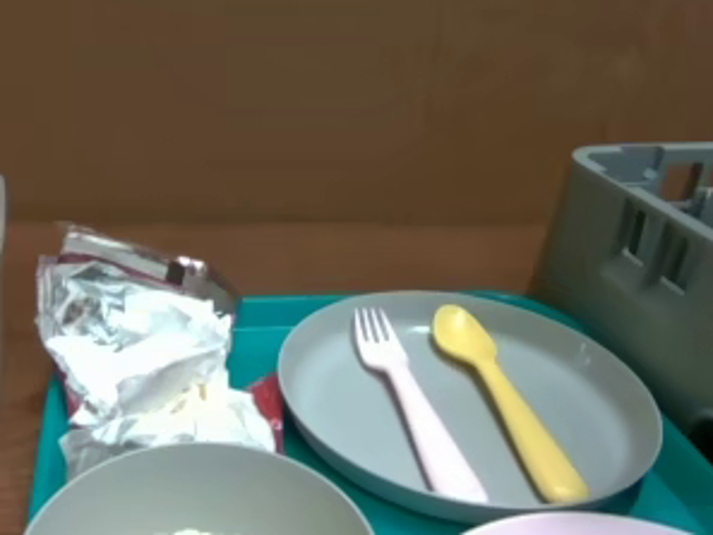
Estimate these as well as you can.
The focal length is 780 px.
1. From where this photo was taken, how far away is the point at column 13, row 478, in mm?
Around 328 mm
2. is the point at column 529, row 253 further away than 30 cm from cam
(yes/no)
Yes
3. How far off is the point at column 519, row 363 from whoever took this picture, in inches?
Around 17.9 in
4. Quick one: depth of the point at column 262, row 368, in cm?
Around 42.8 cm
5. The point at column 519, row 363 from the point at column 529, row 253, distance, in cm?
Around 17.7 cm
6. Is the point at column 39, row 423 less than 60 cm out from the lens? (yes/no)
Yes
